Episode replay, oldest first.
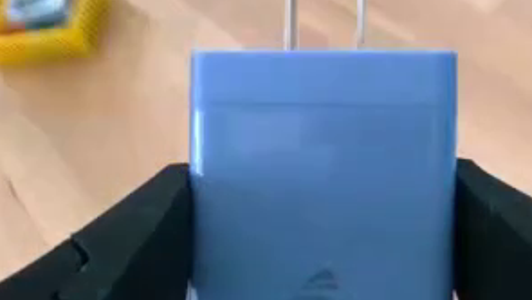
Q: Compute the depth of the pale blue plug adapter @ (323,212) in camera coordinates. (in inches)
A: 3.7
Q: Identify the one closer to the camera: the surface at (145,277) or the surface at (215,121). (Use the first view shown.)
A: surface at (145,277)
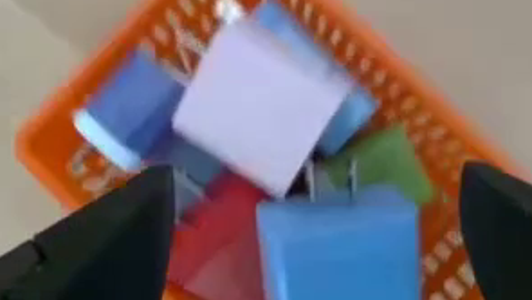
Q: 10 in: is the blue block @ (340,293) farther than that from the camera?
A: no
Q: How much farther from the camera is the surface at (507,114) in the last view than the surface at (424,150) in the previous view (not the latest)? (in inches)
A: 5.9
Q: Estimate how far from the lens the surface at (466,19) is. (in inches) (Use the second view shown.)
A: 9.4
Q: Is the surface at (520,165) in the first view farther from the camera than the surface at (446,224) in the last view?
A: yes
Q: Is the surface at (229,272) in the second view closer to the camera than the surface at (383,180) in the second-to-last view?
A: no
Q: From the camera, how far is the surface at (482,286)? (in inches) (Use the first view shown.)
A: 3.5
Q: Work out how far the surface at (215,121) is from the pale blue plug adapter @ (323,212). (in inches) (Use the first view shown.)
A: 0.9
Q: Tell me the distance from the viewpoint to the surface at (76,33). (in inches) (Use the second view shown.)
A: 10.0
